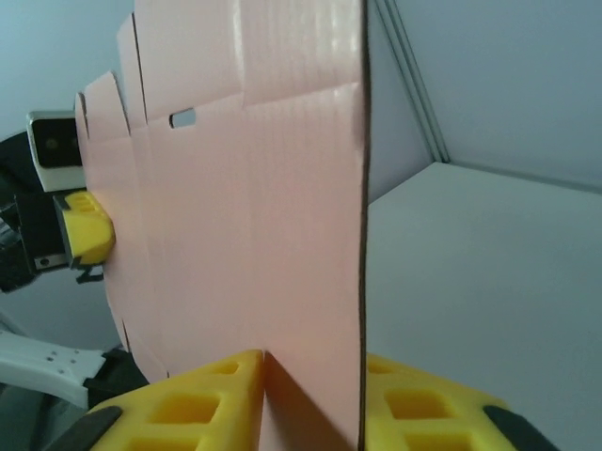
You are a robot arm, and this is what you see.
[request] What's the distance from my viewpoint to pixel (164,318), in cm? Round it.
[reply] 19cm, roughly.
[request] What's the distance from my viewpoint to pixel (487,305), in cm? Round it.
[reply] 48cm, roughly.
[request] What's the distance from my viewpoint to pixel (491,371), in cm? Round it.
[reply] 40cm, roughly.
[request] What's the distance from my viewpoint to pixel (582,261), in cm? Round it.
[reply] 46cm, roughly.
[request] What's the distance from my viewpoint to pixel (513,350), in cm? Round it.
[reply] 41cm, roughly.
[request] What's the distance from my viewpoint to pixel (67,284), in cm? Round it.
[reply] 75cm, roughly.
